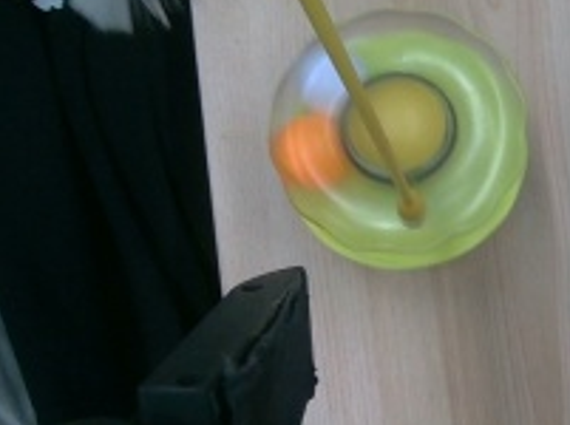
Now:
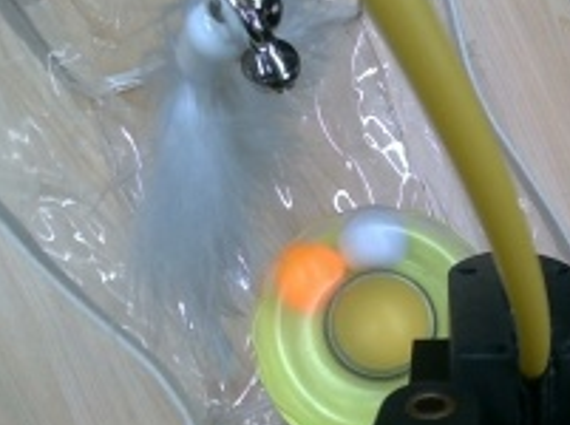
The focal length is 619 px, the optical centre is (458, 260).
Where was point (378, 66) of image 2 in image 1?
out of view
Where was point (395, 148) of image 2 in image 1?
out of view
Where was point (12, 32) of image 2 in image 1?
out of view
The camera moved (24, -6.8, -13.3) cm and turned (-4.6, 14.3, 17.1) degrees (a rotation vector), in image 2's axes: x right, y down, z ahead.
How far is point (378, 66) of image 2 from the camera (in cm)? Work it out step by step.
Match in image 1: out of view, so can't triangulate
Estimated depth: about 46.9 cm
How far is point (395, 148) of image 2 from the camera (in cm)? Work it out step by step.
Match in image 1: out of view, so can't triangulate
Estimated depth: about 46.8 cm
